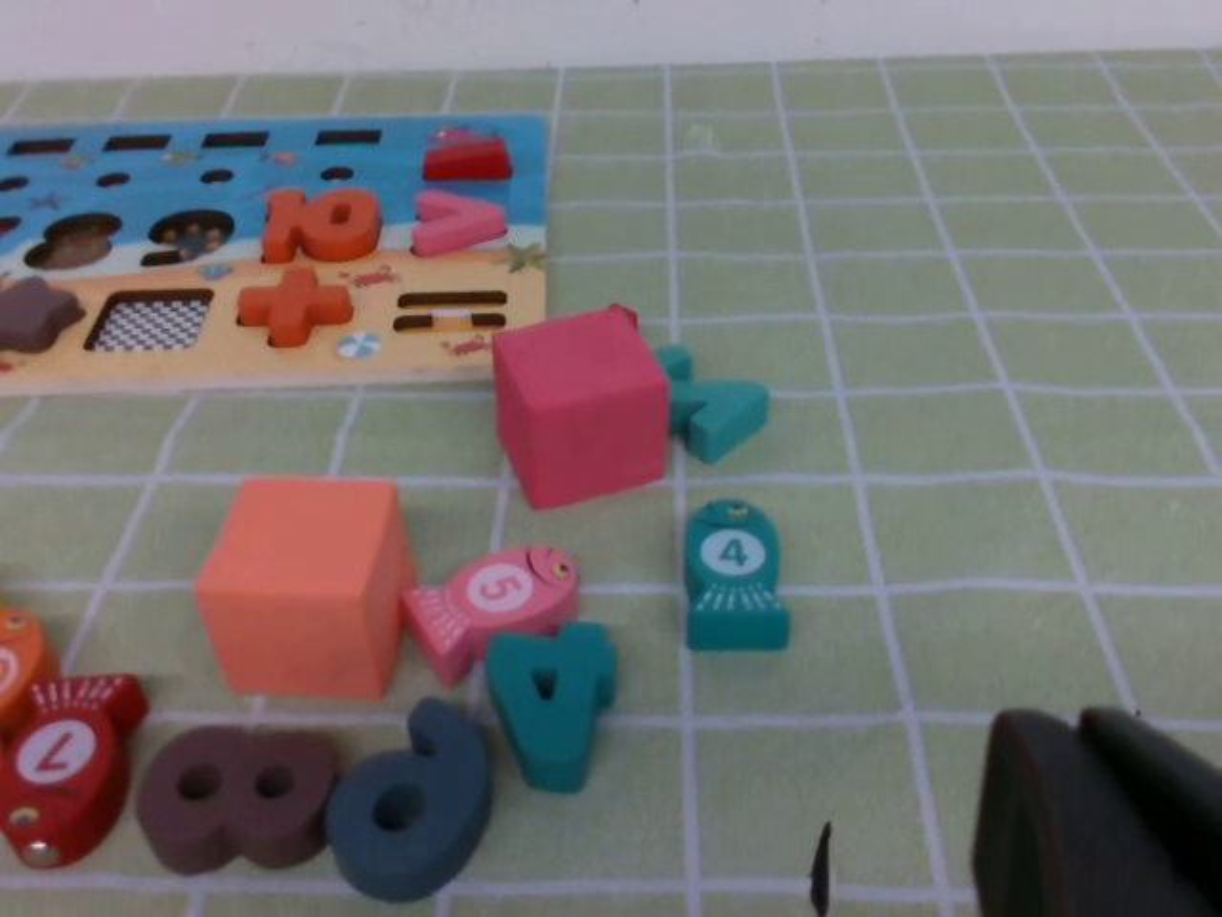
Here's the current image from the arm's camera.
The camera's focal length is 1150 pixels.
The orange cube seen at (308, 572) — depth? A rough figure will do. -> Maybe 25 cm.
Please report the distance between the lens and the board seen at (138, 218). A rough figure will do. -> I'd estimate 44 cm.
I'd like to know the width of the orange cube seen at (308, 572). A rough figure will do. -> Somewhere near 5 cm.
